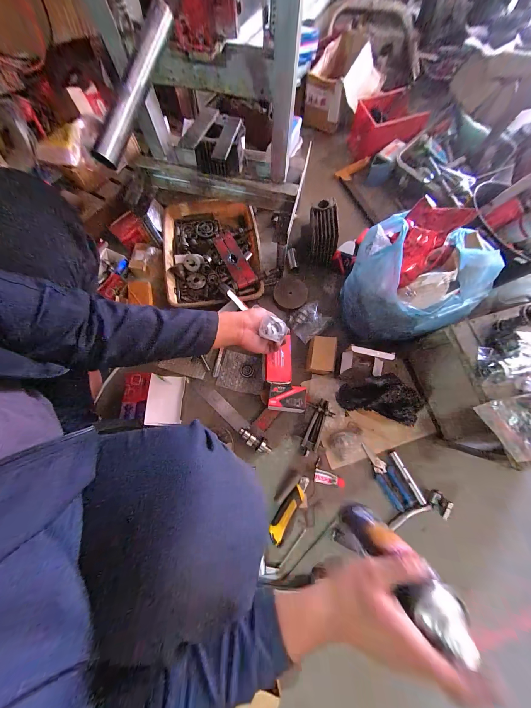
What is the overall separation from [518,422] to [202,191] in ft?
2.768

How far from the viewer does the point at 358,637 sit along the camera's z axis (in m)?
0.247

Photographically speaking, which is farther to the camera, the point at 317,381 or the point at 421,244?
the point at 317,381

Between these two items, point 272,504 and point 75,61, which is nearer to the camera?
point 272,504

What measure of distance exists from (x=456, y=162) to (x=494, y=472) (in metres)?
1.006

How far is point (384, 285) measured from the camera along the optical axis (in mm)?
387

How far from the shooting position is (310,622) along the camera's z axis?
0.263m

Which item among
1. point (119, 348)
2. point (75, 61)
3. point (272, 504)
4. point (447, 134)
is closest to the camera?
point (119, 348)

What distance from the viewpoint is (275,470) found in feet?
1.842

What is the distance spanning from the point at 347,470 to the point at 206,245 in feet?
2.479

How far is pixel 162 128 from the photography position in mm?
541

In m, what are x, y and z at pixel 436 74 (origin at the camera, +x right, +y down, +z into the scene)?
(0.699, -1.141, 0.918)

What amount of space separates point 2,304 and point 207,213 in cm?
66.0

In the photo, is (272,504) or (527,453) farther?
(272,504)

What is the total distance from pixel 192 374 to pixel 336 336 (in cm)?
40.0

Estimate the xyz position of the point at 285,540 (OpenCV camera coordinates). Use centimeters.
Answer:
(4.4, 42.3, 50.9)

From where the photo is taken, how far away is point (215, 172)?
0.553 meters

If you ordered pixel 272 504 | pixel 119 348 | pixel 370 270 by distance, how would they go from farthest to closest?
pixel 272 504 → pixel 370 270 → pixel 119 348

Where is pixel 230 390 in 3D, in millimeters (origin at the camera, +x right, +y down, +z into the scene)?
(-94, 101, 613)

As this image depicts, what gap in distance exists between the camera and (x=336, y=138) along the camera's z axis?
886 millimetres

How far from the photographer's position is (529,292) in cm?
54.8

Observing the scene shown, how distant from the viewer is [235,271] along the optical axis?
0.662 metres

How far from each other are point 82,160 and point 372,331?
2.813ft
